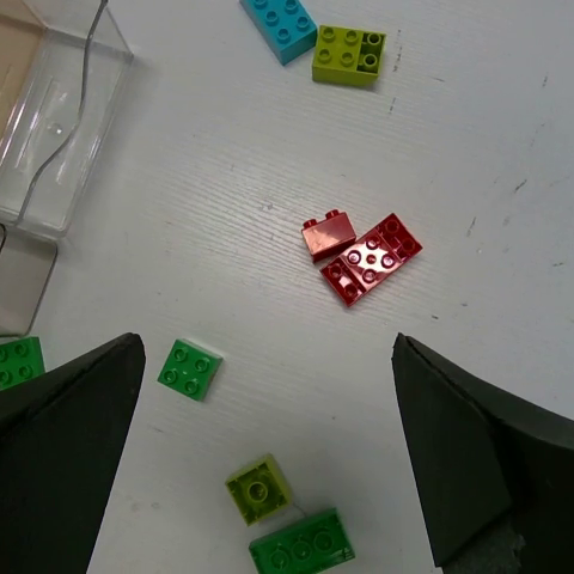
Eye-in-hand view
Q1. With y measured upward from the image's bottom edge, is the y of the lime brick at <349, 54> greater than the y of the red lego at <389, 245>?
A1. Yes.

Q2. In photo terms, if a rope tied to the red lego at <389, 245> is pulled rightwards, does the red lego at <389, 245> move toward the centre or away from the centre?
A2. Away from the centre.

Q3. Going straight to the small green brick at <258, 489> from the red lego at <389, 245>, does the wrist move toward the image's right or left side?
A3. Left.

Q4. Reading the image from its right edge, does the small green brick at <258, 489> come later than the lime brick at <349, 54>?
A4. Yes.

